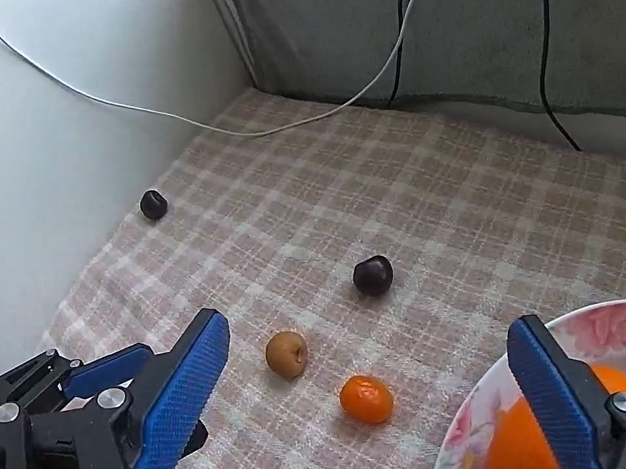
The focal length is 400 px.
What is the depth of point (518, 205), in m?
0.261
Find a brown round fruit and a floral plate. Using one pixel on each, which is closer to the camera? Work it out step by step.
Brown round fruit: at (287, 352), depth ≈ 21.7 cm
Floral plate: at (611, 326), depth ≈ 16.6 cm
Comparison: 16.6 < 21.7
Closer to the camera: floral plate
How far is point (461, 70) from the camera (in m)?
0.309
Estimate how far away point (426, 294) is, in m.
0.237
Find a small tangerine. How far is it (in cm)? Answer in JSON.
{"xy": [367, 399], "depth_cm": 18.7}
